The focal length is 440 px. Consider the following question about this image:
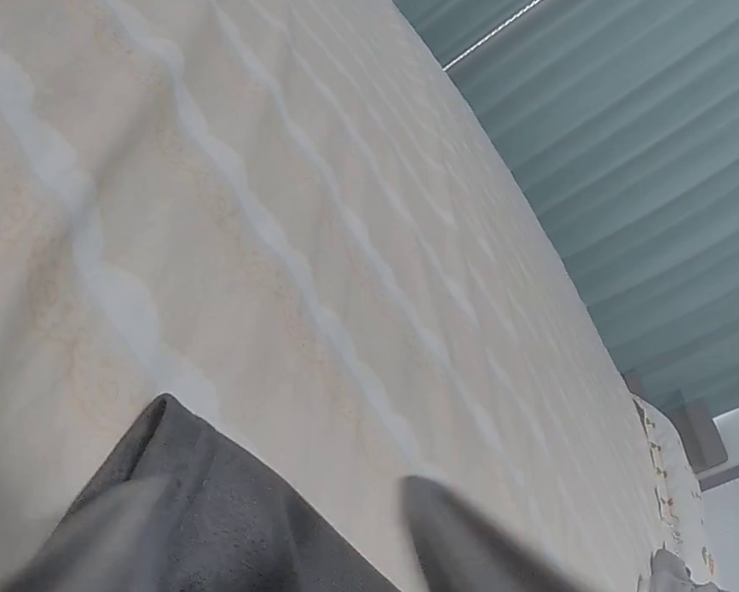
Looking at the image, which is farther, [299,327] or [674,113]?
[674,113]

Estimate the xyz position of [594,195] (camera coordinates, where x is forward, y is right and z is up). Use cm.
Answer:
(146.5, 79.0, 33.1)

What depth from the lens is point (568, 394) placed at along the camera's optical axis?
54.5 centimetres

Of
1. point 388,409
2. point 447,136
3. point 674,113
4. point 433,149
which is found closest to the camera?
point 388,409

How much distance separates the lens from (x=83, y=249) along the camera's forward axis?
103 mm

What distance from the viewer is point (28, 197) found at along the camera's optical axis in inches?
3.64

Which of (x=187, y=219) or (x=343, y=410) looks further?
(x=343, y=410)

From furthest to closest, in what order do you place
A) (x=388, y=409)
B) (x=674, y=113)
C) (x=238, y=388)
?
(x=674, y=113), (x=388, y=409), (x=238, y=388)

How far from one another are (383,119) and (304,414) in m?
0.314

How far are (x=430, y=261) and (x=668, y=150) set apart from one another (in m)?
1.471

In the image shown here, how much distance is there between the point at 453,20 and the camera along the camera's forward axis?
1.324m

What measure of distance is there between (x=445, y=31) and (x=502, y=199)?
90.9 centimetres

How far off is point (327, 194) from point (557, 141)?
143.4cm

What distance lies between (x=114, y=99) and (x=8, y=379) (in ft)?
0.347

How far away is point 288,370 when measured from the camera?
15.3cm

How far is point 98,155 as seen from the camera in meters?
0.116

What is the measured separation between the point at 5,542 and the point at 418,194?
351 mm

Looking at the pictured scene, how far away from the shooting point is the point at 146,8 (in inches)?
6.52

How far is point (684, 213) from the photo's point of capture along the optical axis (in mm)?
1405

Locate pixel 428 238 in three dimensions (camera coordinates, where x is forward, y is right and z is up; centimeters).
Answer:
(33.7, 4.5, 4.3)

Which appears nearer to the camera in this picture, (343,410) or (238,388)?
(238,388)

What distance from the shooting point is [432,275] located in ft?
1.017

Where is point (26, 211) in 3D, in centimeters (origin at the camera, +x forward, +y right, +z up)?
(9.1, -8.8, 2.1)
